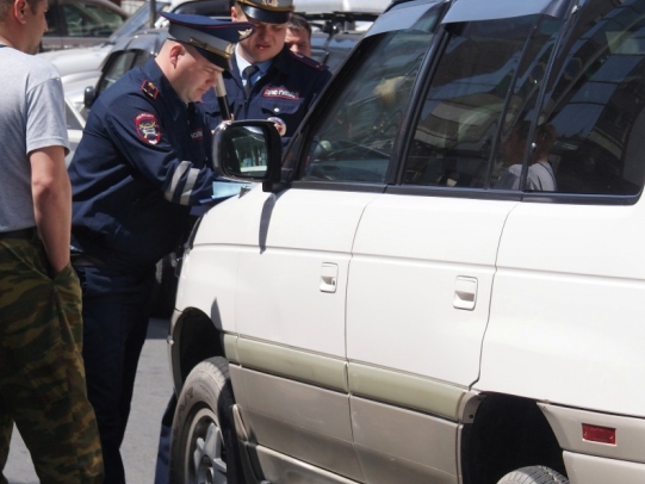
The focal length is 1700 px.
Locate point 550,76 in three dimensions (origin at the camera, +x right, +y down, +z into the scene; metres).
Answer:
(0.54, -0.39, 4.09)

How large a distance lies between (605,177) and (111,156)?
2.30m

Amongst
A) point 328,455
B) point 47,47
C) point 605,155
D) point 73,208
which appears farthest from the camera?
point 47,47

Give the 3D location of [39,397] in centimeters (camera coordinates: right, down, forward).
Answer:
(-84, 46, 503)

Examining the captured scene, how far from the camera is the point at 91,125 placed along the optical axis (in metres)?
5.76

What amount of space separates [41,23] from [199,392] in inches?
52.4

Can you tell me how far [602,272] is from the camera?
3.68 metres

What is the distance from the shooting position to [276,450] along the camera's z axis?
518cm

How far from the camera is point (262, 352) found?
5134 millimetres

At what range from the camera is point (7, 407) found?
512 centimetres

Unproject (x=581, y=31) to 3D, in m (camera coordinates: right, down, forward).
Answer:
(0.61, -0.50, 4.05)

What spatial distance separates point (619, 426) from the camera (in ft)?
11.8

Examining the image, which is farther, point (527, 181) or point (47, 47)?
point (47, 47)

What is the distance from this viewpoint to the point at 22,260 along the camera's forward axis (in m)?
4.94

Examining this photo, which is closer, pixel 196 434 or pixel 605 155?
pixel 605 155

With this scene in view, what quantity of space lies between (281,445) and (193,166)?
1115mm

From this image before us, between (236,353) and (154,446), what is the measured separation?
249cm

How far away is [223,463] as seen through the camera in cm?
561

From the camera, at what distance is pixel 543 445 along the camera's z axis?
13.9 ft

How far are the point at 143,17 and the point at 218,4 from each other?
133 centimetres

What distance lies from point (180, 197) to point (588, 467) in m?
2.21

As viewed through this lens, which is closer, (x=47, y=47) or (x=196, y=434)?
(x=196, y=434)

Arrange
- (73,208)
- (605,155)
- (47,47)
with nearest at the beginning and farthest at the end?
(605,155) < (73,208) < (47,47)
